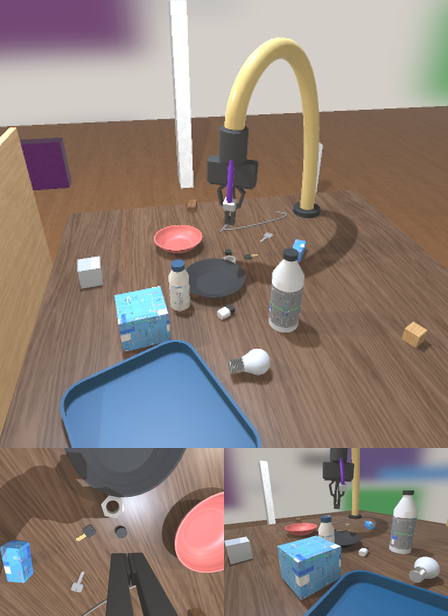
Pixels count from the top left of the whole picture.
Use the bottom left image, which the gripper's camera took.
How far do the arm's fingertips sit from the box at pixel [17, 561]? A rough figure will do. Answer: around 20 centimetres
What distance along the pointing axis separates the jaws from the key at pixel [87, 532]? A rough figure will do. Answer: around 11 centimetres
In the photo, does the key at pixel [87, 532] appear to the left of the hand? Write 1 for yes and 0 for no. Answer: 1
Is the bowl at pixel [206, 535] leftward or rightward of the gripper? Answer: right
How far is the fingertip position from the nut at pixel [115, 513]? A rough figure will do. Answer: around 10 centimetres
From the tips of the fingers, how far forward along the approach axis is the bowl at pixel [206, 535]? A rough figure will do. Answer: around 11 centimetres
